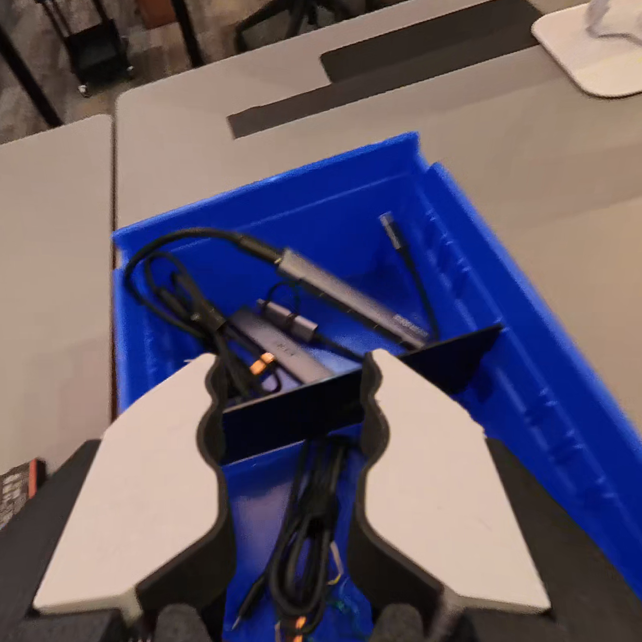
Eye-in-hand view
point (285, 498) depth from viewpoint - 265 mm
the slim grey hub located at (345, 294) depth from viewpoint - 233 mm
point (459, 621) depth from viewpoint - 56 mm
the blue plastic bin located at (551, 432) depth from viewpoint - 213 mm
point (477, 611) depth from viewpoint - 56 mm
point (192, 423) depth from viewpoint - 90 mm
